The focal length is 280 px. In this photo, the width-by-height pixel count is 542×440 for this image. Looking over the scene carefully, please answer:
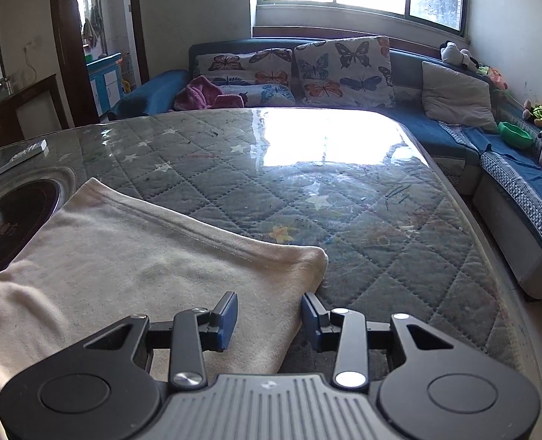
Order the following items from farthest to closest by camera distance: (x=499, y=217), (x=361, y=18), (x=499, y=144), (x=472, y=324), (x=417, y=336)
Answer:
(x=361, y=18) > (x=499, y=144) > (x=499, y=217) > (x=472, y=324) > (x=417, y=336)

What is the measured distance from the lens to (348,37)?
5.799ft

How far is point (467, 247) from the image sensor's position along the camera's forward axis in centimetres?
21.8

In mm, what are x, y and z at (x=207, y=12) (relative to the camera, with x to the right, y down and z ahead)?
(-417, -1398, 1451)

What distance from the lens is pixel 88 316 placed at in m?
0.165

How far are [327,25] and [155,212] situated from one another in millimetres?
2452

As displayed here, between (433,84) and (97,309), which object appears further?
(433,84)

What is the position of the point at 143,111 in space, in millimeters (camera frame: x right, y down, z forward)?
(-573, -495, 1094)

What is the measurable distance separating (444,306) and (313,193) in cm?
16.5

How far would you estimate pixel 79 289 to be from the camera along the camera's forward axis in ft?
0.601

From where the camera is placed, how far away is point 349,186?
0.946 ft

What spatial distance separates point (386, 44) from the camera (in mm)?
1377

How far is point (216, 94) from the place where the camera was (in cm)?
137.9

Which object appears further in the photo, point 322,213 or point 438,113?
point 438,113

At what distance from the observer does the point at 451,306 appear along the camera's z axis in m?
0.173

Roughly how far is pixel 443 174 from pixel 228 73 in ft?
4.954

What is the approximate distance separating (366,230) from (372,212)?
2.8cm

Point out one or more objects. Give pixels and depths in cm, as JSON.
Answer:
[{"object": "quilted table", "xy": [343, 215], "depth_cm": 25.2}, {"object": "cream garment", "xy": [138, 268], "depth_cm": 20.1}]
